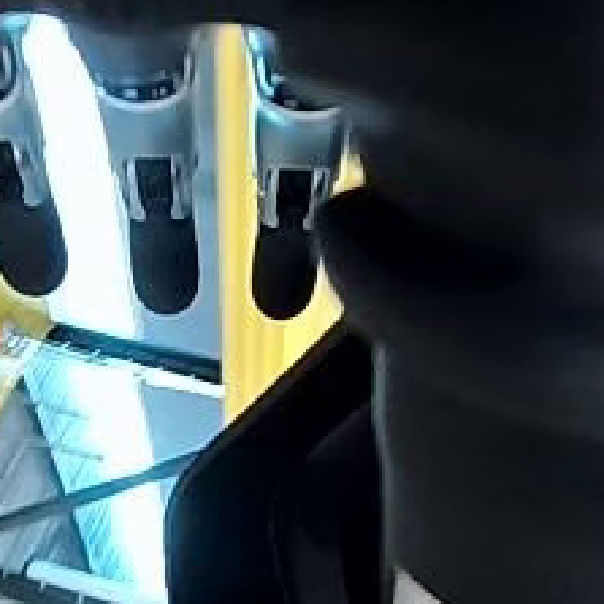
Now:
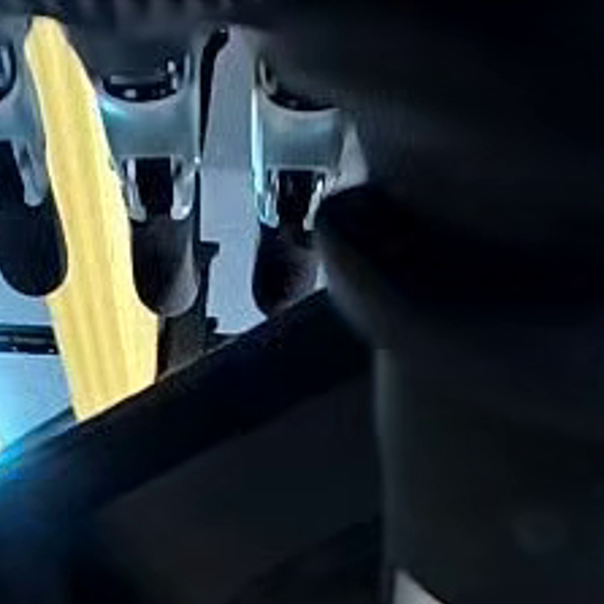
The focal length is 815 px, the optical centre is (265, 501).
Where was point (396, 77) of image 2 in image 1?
on the gripper
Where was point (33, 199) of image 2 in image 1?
on the gripper
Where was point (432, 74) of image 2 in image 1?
on the gripper
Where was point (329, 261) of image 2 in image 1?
on the gripper
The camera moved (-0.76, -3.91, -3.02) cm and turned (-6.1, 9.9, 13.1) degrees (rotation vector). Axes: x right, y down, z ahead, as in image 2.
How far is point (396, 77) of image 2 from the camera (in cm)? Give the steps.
Match in image 1: it moves with the camera, so can't triangulate
Depth: about 5.7 cm
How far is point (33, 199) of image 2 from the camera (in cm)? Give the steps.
Match in image 1: it moves with the camera, so can't triangulate
Depth: about 16.4 cm
